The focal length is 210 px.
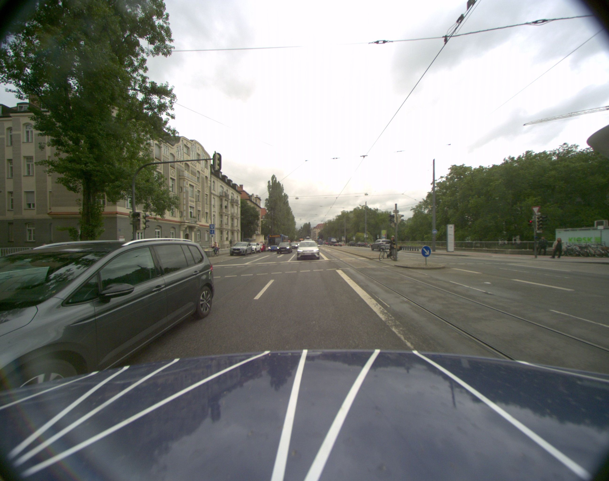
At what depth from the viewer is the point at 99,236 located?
42.5ft

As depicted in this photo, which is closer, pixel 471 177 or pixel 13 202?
pixel 13 202

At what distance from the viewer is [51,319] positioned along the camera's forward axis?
6.30ft

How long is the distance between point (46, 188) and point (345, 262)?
34106 mm

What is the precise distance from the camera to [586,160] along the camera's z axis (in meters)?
45.6

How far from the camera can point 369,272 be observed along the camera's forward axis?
10.4 metres

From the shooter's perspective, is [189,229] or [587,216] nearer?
[189,229]

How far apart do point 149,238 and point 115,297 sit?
99.4 feet

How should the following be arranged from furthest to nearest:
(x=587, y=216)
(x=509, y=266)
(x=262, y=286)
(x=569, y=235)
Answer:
1. (x=587, y=216)
2. (x=569, y=235)
3. (x=509, y=266)
4. (x=262, y=286)

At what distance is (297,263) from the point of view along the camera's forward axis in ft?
49.3

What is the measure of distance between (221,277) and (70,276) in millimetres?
7568

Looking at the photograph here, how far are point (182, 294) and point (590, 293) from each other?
34.7 ft

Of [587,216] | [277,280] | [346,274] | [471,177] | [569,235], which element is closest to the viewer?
[277,280]

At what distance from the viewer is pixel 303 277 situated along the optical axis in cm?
945

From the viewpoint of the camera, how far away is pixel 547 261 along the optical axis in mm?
15864

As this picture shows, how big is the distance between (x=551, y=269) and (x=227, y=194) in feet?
179

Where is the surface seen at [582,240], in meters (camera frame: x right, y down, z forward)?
(28.53, -0.25, 22.01)

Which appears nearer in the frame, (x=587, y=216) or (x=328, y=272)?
(x=328, y=272)

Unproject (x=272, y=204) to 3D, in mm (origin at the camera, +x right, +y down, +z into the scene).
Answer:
(-11783, -13582, 76472)

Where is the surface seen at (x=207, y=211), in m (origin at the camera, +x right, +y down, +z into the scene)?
(-20.06, -6.41, 43.72)

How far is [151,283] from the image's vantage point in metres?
3.09

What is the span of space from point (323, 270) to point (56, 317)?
1009 cm

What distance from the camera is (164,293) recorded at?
3.25 meters
